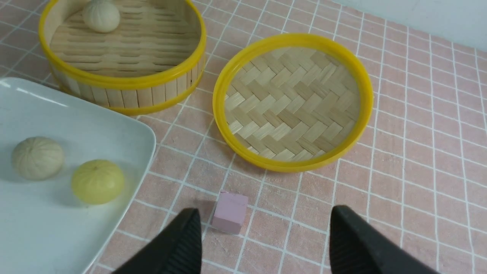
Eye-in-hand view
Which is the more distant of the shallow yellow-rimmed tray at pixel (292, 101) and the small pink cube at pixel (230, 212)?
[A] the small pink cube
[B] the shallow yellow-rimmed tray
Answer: [B]
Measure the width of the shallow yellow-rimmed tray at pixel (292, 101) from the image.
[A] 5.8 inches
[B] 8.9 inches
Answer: [B]
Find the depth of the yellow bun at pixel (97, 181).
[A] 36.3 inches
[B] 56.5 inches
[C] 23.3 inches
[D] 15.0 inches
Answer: [D]
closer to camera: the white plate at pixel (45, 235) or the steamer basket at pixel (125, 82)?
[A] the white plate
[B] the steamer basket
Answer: [A]
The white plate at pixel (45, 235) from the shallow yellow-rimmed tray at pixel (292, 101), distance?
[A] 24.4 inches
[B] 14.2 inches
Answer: [B]
